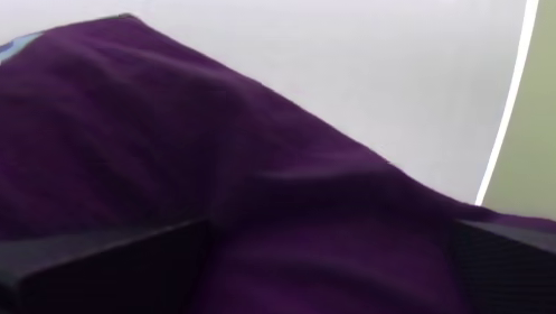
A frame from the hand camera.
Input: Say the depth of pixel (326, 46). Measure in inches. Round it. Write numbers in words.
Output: nineteen inches
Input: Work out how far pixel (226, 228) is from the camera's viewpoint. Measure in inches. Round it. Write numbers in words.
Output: four inches
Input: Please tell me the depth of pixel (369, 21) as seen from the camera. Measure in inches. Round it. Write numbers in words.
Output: eighteen inches
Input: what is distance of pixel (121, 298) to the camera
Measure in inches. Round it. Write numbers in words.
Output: three inches
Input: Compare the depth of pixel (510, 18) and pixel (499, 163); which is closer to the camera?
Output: pixel (510, 18)
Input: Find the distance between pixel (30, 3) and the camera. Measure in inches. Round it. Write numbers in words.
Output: fifteen inches
